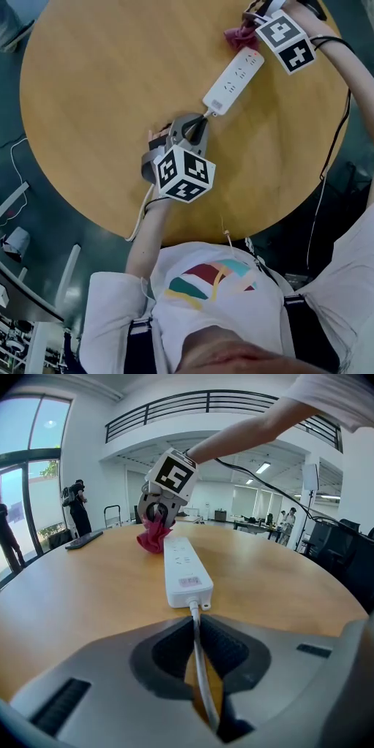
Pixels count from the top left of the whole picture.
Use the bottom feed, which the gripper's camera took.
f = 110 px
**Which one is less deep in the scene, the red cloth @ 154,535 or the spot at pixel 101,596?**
the spot at pixel 101,596

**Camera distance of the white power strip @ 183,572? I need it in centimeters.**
15.2 cm

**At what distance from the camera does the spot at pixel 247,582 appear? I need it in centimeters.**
18.0 cm

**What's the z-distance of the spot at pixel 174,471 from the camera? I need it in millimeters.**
159 mm

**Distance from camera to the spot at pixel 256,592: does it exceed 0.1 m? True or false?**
true

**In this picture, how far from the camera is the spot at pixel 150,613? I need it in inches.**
4.9 in

